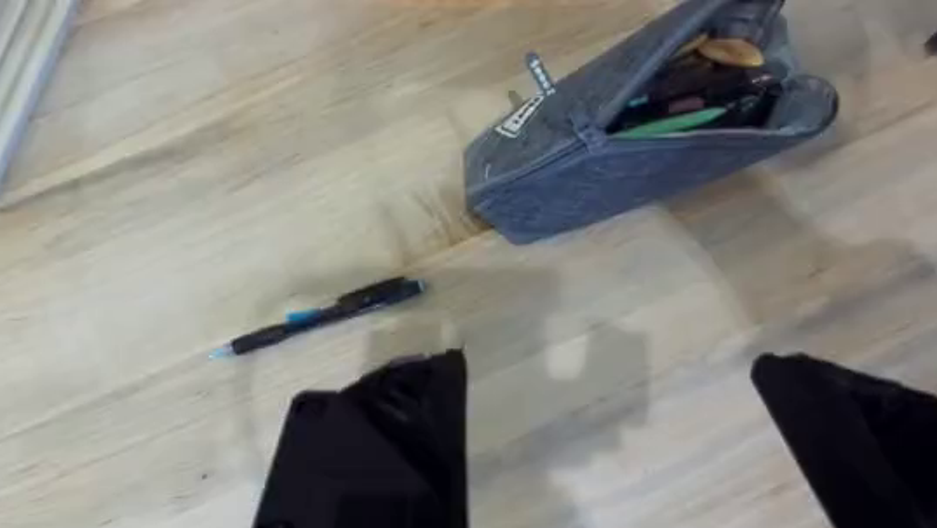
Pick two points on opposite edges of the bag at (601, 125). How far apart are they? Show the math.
Real size ≈ 22.7 cm
Opposite edges: (466, 173), (793, 58)
Apparent size = √((793 - 466)² + (173 - 58)²) = 347 px
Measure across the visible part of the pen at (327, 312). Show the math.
Real size ≈ 14.3 cm
Opposite edges: (216, 349), (421, 282)
Apparent size = √((421 - 216)² + (349 - 282)²) = 216 px
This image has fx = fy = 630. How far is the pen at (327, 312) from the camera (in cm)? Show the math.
Depth = focal length × real size / apparent size = 630 × 14.3 / 216 = 41.7 cm
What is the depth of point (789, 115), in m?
0.40
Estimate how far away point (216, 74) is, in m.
0.42
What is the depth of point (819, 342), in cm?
45.3
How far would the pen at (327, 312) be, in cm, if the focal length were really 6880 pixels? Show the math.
Depth = focal length × real size / apparent size = 6880 × 14.3 / 216 = 455.5 cm
